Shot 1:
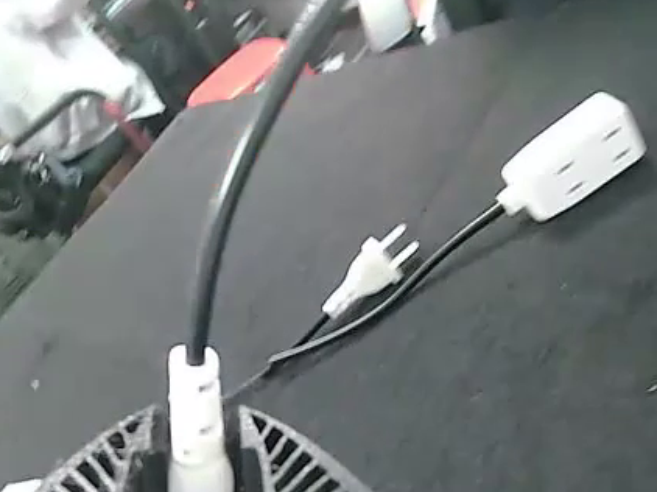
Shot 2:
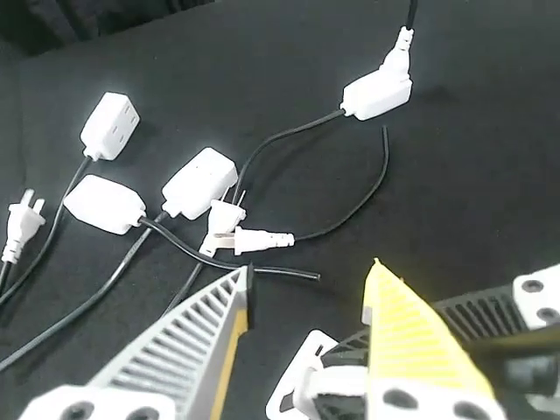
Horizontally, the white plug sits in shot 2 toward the left.
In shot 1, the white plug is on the right.
